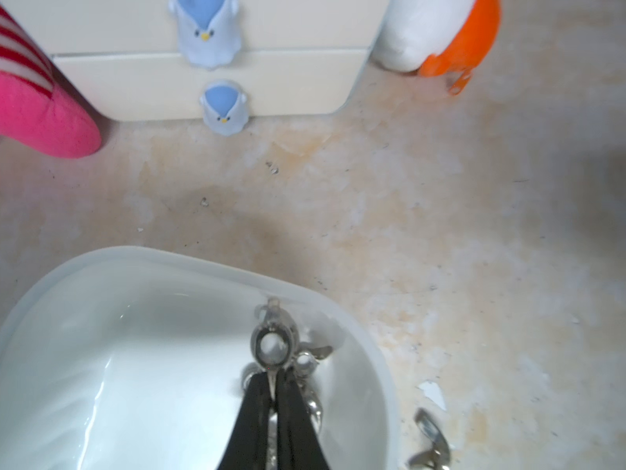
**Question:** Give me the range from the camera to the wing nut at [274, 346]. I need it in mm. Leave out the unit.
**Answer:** 102

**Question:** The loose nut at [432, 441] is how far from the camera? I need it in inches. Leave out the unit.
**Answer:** 6.7

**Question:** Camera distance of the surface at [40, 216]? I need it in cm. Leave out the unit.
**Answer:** 15.3

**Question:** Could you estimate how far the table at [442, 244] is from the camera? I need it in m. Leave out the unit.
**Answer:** 0.198

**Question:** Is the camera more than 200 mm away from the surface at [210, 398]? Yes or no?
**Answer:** no

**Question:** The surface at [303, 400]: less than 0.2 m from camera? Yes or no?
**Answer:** yes

